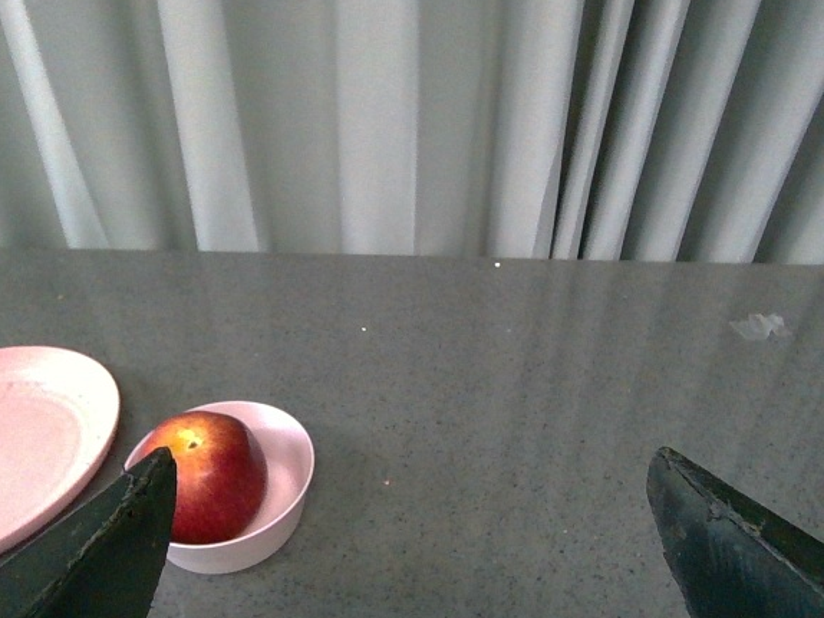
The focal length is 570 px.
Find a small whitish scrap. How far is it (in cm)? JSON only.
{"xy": [758, 325], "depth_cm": 58.3}
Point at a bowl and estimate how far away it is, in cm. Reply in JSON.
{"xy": [286, 444], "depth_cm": 40.4}
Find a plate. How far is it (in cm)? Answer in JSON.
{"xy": [9, 426], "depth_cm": 45.4}
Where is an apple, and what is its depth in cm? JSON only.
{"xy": [218, 459], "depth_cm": 33.5}
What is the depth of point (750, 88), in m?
0.58
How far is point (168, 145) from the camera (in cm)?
68.7
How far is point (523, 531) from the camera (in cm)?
37.2
